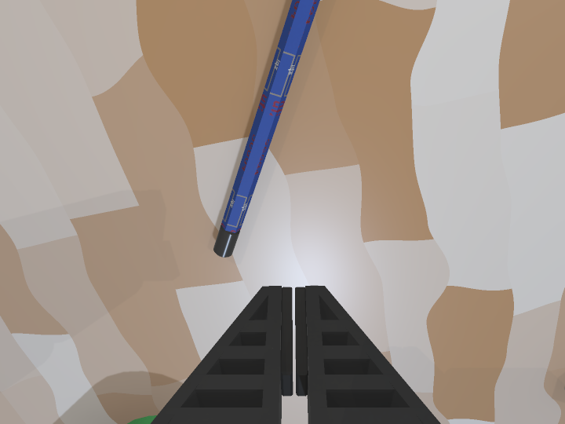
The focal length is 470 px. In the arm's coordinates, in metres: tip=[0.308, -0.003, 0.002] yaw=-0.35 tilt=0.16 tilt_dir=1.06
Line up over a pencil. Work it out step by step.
Pencil: pixel (265, 121)
Where the gripper would land: (286, 138)
Offset right in the picture ≈ -0.008 m
Offset up in the picture ≈ 0.011 m
Picture right, in the arm's axes = (cos(yaw), sin(yaw)) = (cos(-0.35), sin(-0.35)) = (0.939, -0.343)
Picture up, in the arm's axes = (-sin(yaw), cos(yaw)) = (0.343, 0.939)
Move = offset right · picture right + offset up · picture up = -0.008 · (0.939, -0.343) + 0.011 · (0.343, 0.939) = (-0.004, 0.013) m
Target = tip + move = (0.308, -0.003) + (-0.004, 0.013) = (0.304, 0.010) m
Distance to move = √((-0.004)² + 0.013²) = 0.014 m
Already lined up (within 0.02 m)? 0.014 < 0.02, so yes
